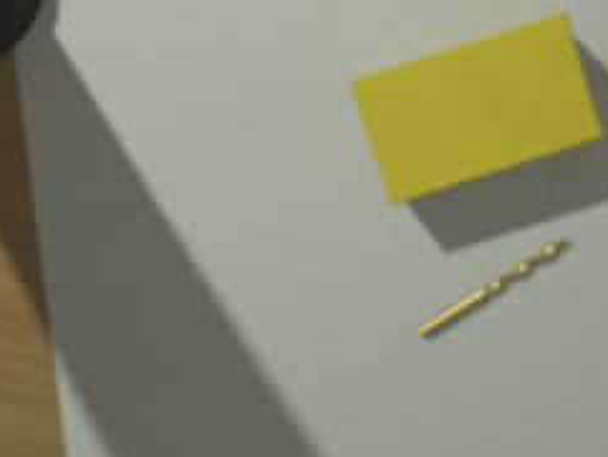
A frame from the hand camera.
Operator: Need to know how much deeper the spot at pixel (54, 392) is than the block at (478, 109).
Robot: approx. 9.4 centimetres
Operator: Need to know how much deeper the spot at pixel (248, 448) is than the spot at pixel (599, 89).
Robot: approx. 5.5 centimetres
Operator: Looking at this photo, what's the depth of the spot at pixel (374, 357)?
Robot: approx. 39.4 centimetres
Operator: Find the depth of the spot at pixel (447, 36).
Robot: approx. 36.6 centimetres
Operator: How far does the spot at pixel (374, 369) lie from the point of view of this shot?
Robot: approx. 39.4 centimetres
